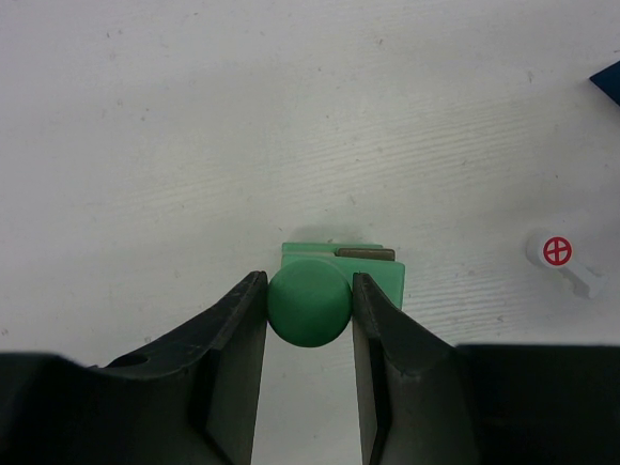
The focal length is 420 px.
<question>Along the viewing direction, how far away is the point at (530, 402)?</question>
<answer>30 millimeters</answer>
<question>If I'm looking through this camera, how far away is the point at (526, 258)?</question>
<answer>265 millimeters</answer>
<question>Range to the point at (148, 168)?</question>
<answer>269 millimeters</answer>
<question>From this vantage point, how far off is the point at (310, 448)?</question>
<answer>266 millimeters</answer>
<question>Estimate the distance between the camera and the point at (163, 144).</question>
<answer>269 millimeters</answer>
